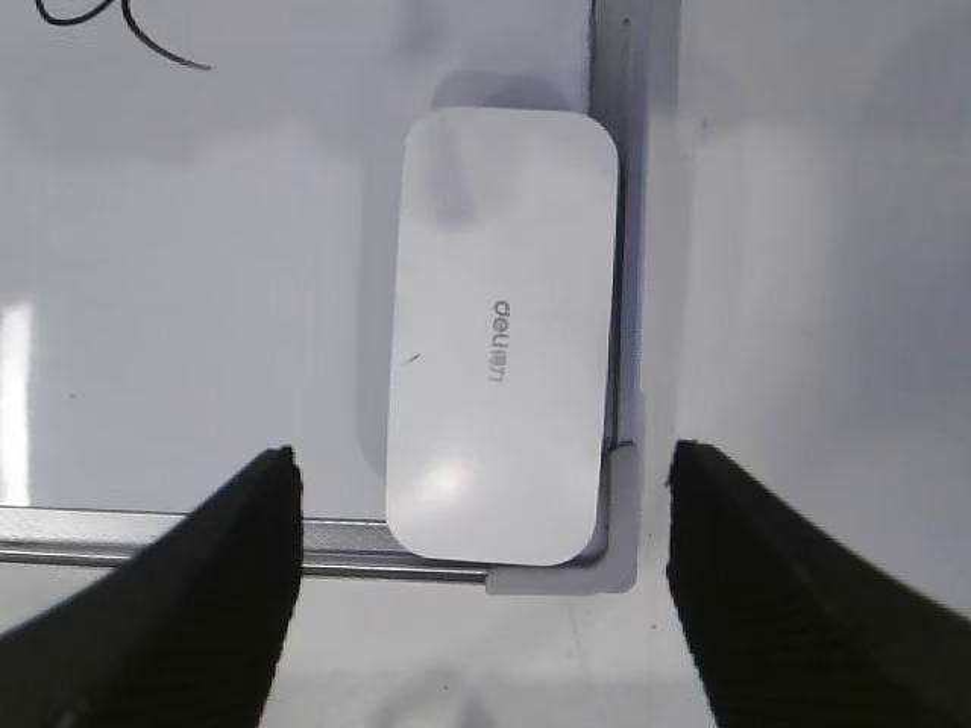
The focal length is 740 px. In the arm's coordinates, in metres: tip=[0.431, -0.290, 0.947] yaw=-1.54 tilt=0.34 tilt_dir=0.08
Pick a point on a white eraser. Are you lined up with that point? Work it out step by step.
White eraser: pixel (499, 335)
Where the gripper would land: (481, 399)
Error right in the image ≈ 0.006 m
Error up in the image ≈ 0.018 m
Image right, in the arm's axes = (cos(yaw), sin(yaw)) = (cos(-1.54), sin(-1.54)) = (0.031, -1.000)
Image up, in the arm's axes = (-sin(yaw), cos(yaw)) = (1.000, 0.031)
Move = error right · image right + error up · image up = 0.006 · (0.031, -1.000) + 0.018 · (1.000, 0.031) = (0.018, -0.005) m
New position = tip + move = (0.431, -0.290) + (0.018, -0.005) = (0.449, -0.295) m
Distance to move = √(0.018² + (-0.005)²) = 0.019 m
Lined up (within 0.02 m)? 0.019 < 0.02, so yes
